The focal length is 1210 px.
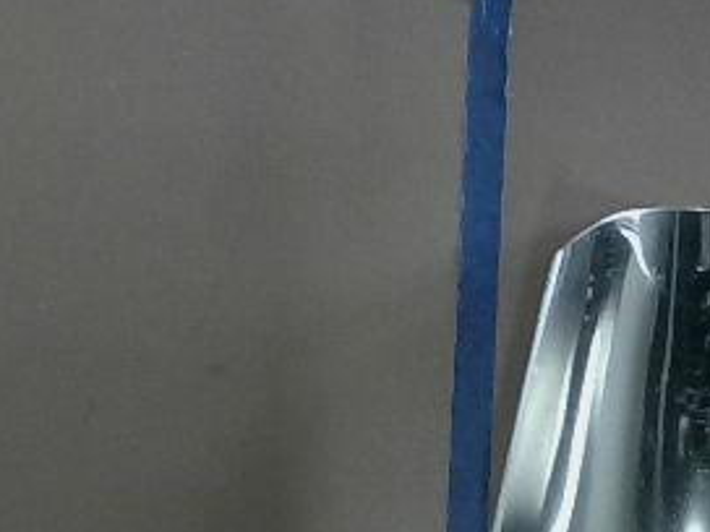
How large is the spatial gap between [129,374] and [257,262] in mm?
41

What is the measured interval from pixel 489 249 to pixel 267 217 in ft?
0.177

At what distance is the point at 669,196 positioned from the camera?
0.287 metres

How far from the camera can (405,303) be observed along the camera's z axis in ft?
0.965

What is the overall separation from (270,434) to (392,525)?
1.47 inches

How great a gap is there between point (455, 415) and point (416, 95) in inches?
3.09

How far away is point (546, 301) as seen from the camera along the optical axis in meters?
0.283

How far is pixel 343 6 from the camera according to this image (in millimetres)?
294

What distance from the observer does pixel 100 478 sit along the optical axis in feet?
0.993

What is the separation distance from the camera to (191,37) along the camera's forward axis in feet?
0.976

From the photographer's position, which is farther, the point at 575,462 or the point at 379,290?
the point at 379,290

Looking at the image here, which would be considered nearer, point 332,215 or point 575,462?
point 575,462

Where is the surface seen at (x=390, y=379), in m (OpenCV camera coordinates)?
(0.009, 0.028, 0.295)

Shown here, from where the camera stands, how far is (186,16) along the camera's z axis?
29.7 cm

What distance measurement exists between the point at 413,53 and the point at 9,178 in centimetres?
10.1

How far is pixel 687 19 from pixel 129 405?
16.4 centimetres

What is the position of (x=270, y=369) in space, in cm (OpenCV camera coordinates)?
(-2.0, 2.5, 29.8)

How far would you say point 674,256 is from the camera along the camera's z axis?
0.278 m

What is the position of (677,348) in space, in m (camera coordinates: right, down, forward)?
(0.074, 0.019, 0.272)

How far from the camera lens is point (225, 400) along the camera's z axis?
299 mm
